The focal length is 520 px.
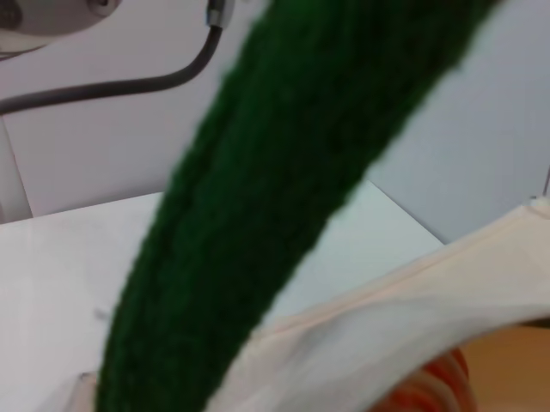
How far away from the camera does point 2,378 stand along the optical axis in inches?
15.79

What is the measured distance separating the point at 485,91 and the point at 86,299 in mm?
411

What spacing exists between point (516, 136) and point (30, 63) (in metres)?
0.48

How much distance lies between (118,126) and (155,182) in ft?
0.29

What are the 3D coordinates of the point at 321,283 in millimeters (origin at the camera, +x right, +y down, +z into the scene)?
(37, 70, 475)

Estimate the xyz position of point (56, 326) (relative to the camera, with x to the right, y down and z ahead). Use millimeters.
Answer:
(-192, 102, 448)

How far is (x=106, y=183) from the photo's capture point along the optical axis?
2.106 ft

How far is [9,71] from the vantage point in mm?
541

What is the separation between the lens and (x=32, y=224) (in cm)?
59.8

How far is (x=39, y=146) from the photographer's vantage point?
59.0 cm

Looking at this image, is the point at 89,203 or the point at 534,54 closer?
the point at 534,54

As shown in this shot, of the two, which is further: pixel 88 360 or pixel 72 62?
pixel 72 62

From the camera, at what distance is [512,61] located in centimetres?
44.8

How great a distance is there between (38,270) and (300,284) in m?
0.26

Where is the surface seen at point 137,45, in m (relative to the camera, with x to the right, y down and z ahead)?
(-0.160, -0.181, 0.589)

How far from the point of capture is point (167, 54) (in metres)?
0.61

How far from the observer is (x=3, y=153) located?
57.6cm

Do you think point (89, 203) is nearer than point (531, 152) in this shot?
No

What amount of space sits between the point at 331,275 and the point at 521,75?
0.781ft

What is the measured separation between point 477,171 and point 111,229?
389mm

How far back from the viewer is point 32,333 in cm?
44.2
